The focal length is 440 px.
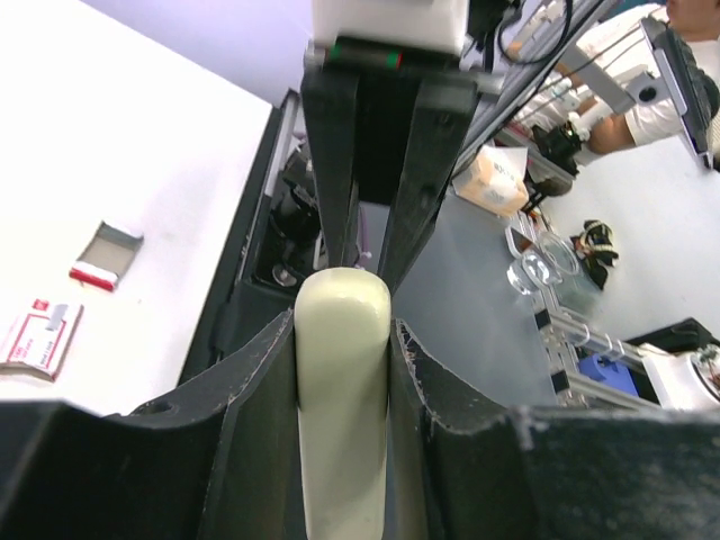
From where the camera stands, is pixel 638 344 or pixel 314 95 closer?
pixel 314 95

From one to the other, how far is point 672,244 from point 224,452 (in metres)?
2.63

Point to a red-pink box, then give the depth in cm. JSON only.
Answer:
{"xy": [39, 335], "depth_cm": 34.3}

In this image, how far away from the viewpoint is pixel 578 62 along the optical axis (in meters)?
0.67

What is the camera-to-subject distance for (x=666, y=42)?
0.50m

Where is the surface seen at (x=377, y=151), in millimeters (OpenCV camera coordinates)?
(9, -58, 207)

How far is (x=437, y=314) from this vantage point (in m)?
0.64

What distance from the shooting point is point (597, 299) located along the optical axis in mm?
2416

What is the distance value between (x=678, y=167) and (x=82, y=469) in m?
2.84

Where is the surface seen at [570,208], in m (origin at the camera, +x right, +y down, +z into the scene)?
(1.321, -0.411, 2.724)

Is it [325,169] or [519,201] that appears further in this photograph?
[519,201]

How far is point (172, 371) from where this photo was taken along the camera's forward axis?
1.293ft

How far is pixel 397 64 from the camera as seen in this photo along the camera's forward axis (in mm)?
165

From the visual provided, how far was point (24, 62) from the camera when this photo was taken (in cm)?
49.5

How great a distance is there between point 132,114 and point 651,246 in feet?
8.10

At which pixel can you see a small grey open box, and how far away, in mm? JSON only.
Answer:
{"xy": [107, 253], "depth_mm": 420}

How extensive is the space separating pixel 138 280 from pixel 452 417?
16.55 inches

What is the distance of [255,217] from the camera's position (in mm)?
547

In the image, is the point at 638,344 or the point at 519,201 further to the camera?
the point at 638,344
